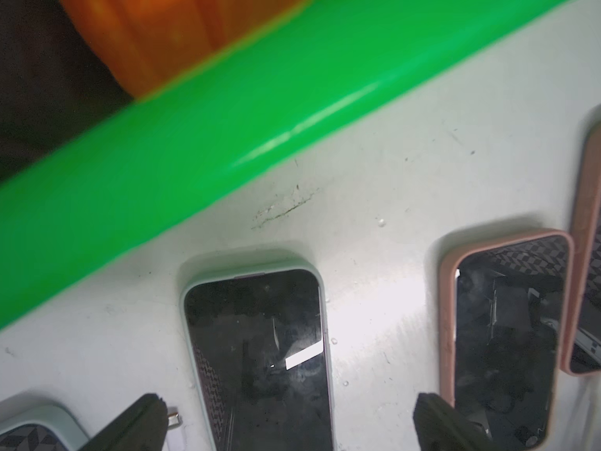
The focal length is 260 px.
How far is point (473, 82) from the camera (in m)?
0.132
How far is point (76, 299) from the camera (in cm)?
13.6
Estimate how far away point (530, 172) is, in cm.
14.6
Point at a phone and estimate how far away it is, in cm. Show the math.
Pixel: (254, 313)
Opposite edges: (196, 376), (329, 364)
Size in the image = √((329 - 196)² + (376 - 364)²) = 134 px
Physical size ≈ 7.7 cm
Distance from the camera = focal length × physical size / size in the image = 260 × 7.7 / 134 = 14.9 cm
